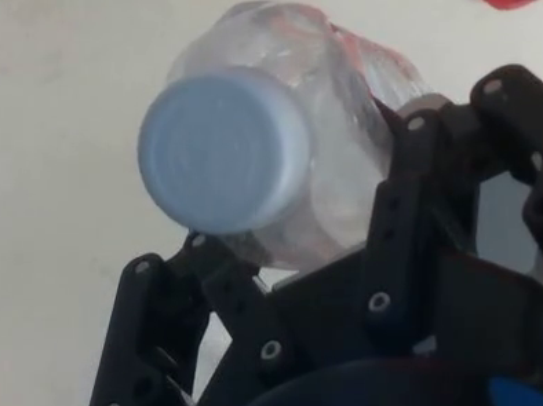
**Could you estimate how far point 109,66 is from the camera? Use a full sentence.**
Point 109,66 has a depth from the camera of 448 mm.

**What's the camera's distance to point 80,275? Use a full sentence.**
Point 80,275 appears at a camera distance of 595 mm.

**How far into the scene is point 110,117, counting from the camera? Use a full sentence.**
Relative to the camera, point 110,117 sits at a depth of 480 mm.

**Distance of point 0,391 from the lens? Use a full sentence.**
The distance between the lens and point 0,391 is 670 mm.

